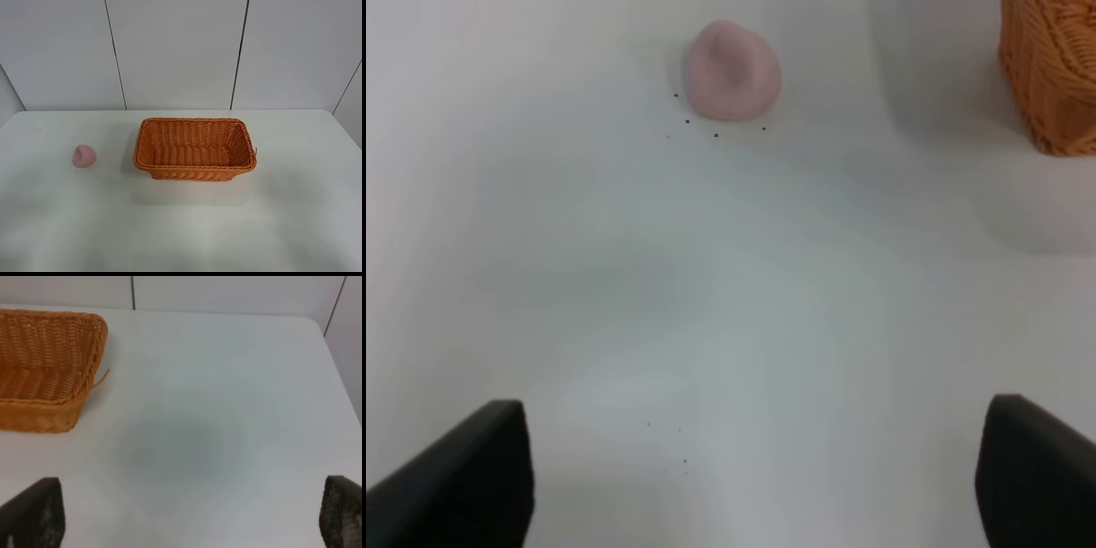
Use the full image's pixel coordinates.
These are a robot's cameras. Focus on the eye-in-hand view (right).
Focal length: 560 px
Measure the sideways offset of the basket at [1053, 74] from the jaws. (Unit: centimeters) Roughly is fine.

Right: 22 cm

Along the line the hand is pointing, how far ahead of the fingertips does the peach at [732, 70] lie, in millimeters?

Around 383 mm

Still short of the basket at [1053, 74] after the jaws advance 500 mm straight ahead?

No

